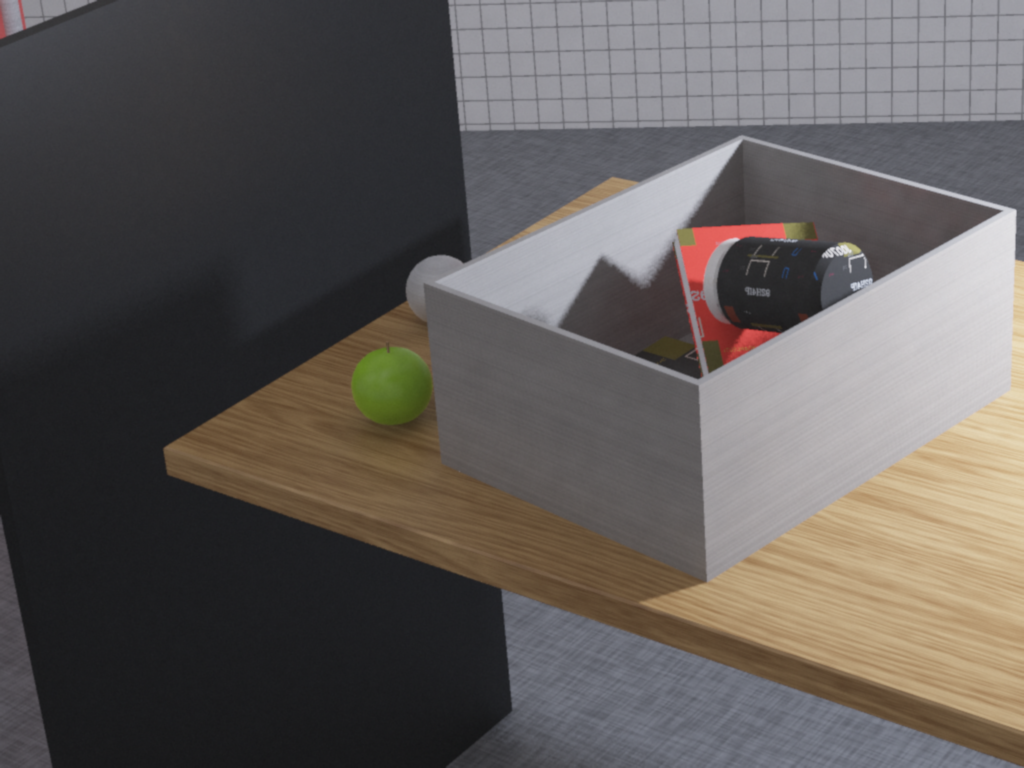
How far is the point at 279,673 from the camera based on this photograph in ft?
8.392

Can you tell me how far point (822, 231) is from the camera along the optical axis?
80.99 inches

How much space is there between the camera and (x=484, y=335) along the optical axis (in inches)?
71.75

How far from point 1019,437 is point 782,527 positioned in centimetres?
25.0

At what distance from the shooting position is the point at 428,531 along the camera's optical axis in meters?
1.834

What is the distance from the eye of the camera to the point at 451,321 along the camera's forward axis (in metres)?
1.847

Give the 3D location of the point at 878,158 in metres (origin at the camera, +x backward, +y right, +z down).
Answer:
(-4.571, 0.739, -0.455)

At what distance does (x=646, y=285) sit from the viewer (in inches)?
80.65

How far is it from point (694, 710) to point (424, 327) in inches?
37.83

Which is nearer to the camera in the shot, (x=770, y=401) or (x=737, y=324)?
(x=770, y=401)

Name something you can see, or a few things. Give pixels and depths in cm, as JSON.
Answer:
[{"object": "jar", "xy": [780, 280], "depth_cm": 183.2}]

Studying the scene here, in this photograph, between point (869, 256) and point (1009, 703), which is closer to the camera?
point (1009, 703)

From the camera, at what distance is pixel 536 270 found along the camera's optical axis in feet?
6.360

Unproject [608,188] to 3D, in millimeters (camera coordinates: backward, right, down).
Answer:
(-2449, 104, -211)

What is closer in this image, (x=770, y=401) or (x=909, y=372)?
(x=770, y=401)

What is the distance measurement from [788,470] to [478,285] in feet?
1.022

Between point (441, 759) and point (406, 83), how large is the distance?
882 millimetres

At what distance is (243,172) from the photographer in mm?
2325
